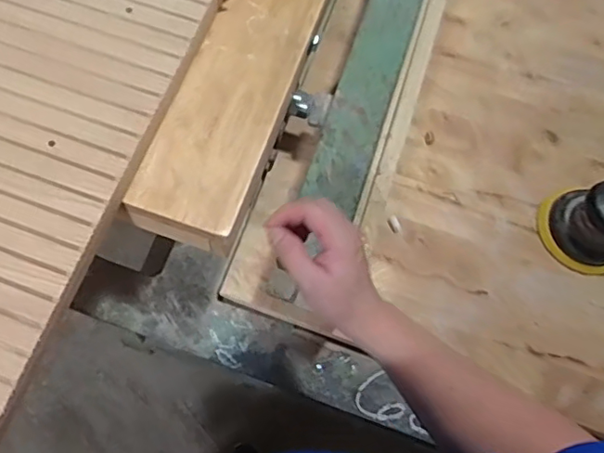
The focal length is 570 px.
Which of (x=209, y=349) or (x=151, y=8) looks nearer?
(x=151, y=8)

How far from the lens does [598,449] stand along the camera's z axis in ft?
1.25

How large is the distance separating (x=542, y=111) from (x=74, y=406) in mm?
1161

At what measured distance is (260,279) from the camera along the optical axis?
688 mm

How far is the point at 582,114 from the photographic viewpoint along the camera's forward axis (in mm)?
871

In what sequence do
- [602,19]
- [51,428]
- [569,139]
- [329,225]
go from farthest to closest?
[51,428]
[602,19]
[569,139]
[329,225]

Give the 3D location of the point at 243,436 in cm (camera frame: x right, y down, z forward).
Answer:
(-14.2, 49.3, 131.9)

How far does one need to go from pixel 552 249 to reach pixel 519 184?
9.6 centimetres

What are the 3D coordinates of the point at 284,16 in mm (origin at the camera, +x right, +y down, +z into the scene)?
(-24, -237, 654)

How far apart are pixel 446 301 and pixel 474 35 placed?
420mm

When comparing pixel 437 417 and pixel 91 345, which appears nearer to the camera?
pixel 437 417

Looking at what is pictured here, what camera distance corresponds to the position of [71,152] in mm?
521

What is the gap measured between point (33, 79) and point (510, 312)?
0.60 metres

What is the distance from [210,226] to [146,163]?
0.316 ft

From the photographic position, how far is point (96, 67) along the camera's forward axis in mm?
563

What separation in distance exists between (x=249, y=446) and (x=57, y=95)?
3.310 ft

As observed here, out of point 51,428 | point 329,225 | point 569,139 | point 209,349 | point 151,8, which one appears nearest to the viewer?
point 329,225

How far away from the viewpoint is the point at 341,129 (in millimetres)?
641

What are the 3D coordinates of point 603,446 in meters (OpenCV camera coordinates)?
(0.187, 0.139, 0.383)

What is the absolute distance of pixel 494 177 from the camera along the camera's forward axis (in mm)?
796

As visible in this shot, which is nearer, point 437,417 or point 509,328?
point 437,417

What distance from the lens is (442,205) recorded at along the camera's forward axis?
76.8cm

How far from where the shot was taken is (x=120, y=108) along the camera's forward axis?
1.784ft
